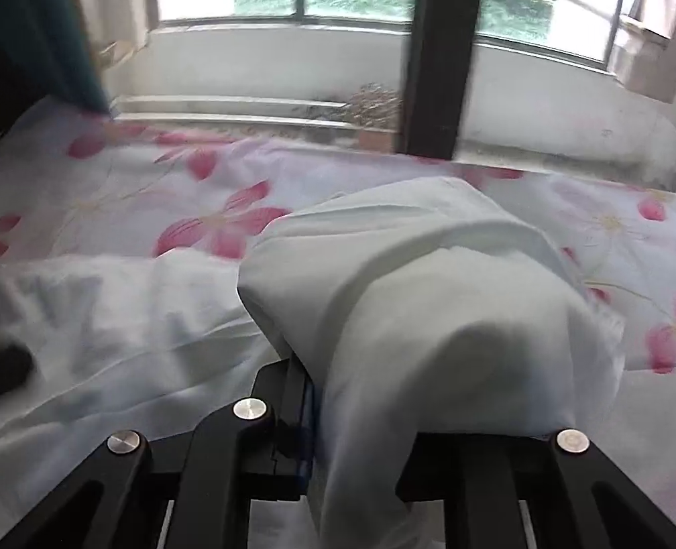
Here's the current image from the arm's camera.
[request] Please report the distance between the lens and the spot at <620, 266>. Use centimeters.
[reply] 27.5 cm
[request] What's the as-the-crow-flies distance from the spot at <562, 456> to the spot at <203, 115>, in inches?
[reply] 80.1 in
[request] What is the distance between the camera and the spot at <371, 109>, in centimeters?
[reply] 149.6 cm
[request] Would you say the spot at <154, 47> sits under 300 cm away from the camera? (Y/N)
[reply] Y
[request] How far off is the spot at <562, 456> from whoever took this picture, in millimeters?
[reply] 65 mm
